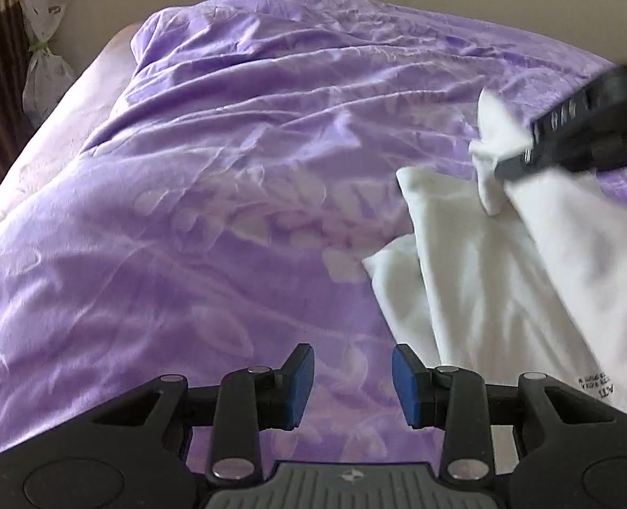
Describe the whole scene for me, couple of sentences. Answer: A black gripper with blue fingertips is at the bottom of the view, over a purple bed sheet with a pale floral pattern. On the right, a white garment is partly lifted, with another dark gripper reaching in at the upper right. A translucent bag hangs near a dark curtain-like fabric in the top left corner.
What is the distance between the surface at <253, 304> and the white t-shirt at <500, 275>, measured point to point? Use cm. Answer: Approximately 20.6 centimetres.
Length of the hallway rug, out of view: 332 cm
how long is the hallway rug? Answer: The hallway rug is 332 cm long.
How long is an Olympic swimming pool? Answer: An Olympic swimming pool is 50 metres long.
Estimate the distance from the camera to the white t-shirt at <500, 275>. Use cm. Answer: About 31.2 centimetres from the camera.
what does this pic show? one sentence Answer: Robot grippers over a bed with a purple floral sheet, with a white garment being handled on the right.
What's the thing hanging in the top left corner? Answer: A translucent, tied plastic bag
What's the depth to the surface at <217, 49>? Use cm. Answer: It's roughly 50.0 centimetres from the lens.
